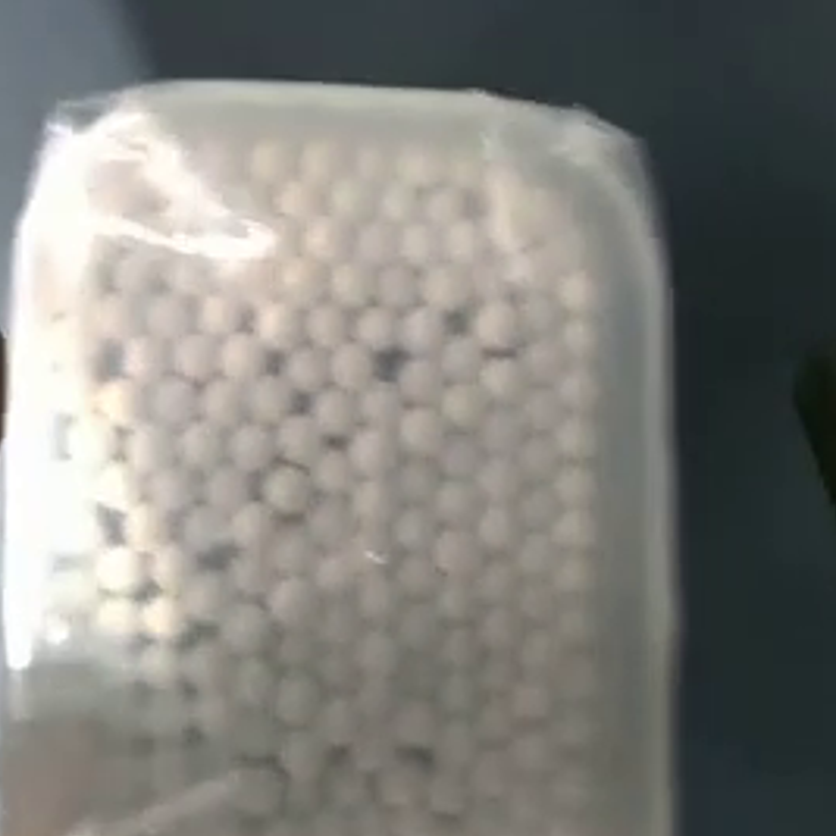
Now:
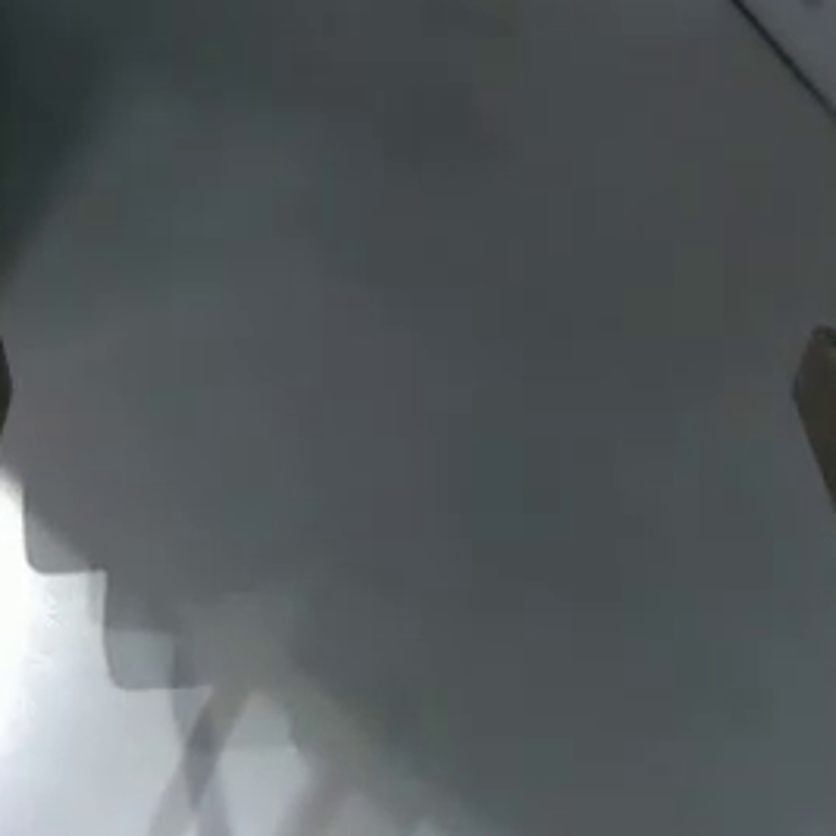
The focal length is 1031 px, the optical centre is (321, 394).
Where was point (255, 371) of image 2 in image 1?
[731, 828]
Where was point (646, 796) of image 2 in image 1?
out of view
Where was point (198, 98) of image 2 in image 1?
[772, 566]
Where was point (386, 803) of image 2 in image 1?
out of view
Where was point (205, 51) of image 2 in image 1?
[791, 527]
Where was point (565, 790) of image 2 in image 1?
out of view
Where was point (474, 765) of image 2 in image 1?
out of view
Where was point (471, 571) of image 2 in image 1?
out of view
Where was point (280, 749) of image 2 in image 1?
out of view
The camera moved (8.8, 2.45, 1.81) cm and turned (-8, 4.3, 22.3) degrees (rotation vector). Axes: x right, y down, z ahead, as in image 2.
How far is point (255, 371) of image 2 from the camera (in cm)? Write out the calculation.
Same point in image 1: (731, 828)
Lens distortion: small
Corrected for the turn = (731, 828) rotated by (8, -4.3, -22.3) degrees = (730, 502)
Disparity in x = 730 - 255 = 475 px
Pixels from centre = 730 - 321 = 409 px
Depth = (focal length · move right - pixels from centre · move ahead) / disparity = (1031 · 8.8 - 409 · 1.81) / 475 = (9072.8 - 740.29) / 475 = 8332.51 / 475 = 17.5 cm
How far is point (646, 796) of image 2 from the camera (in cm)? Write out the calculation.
Same point in image 1: out of view, so can't triangulate
Depth ≈ 19.2 cm
